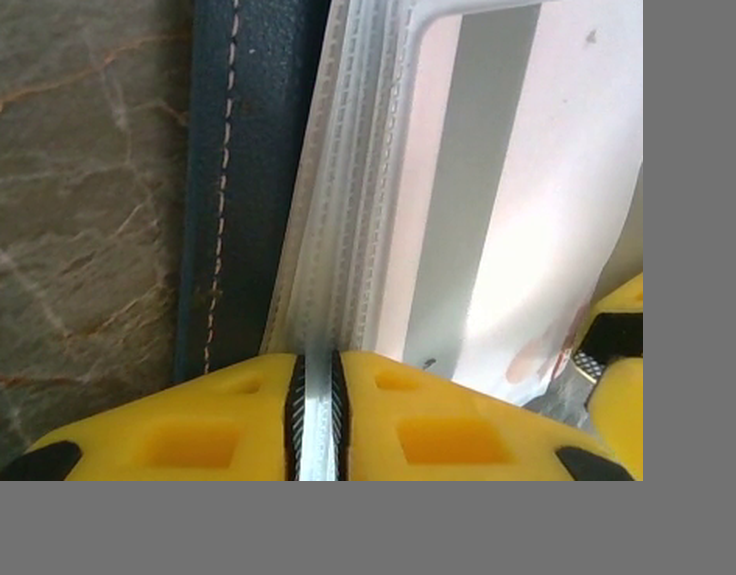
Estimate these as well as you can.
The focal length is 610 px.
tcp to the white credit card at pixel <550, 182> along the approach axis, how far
~0.7 in

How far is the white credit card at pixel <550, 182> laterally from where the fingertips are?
1.5 in to the right

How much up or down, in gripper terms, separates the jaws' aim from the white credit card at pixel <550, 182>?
1.0 in up

